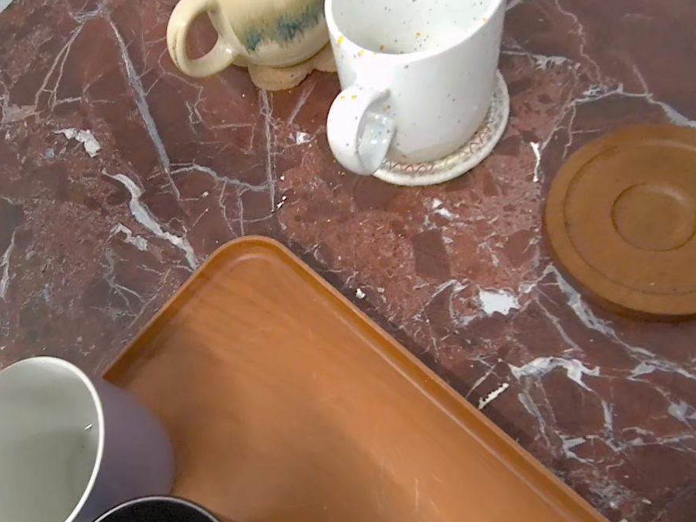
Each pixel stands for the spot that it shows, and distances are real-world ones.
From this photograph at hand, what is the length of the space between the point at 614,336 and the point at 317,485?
17.5 centimetres

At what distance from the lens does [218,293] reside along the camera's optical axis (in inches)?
13.42

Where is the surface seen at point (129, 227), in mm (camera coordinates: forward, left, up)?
(380, 164, 23)

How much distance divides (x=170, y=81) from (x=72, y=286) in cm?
18.0

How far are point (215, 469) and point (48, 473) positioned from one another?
0.309 feet

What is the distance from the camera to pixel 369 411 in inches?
11.65

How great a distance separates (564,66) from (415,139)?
0.13 m

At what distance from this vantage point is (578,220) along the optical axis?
1.049 ft

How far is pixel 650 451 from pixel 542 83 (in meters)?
0.22

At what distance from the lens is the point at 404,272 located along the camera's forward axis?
1.090ft

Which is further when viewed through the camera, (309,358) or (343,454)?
(309,358)

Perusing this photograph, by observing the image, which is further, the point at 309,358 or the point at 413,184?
the point at 413,184

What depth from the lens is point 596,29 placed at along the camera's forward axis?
38.5cm

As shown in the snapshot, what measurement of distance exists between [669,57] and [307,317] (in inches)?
10.60

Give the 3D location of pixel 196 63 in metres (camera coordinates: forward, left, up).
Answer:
(0.368, 0.107, 0.127)

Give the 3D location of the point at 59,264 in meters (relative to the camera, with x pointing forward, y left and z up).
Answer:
(0.376, 0.218, -0.002)

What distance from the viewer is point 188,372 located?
0.32 m

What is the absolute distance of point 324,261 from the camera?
0.34 m

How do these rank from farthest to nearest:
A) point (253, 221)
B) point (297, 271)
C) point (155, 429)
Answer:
point (253, 221)
point (297, 271)
point (155, 429)

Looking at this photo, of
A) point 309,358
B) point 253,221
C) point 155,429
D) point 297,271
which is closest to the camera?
point 155,429

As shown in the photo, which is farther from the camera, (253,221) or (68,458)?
(253,221)

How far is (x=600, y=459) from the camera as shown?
10.80 inches

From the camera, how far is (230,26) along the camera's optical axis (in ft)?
1.17
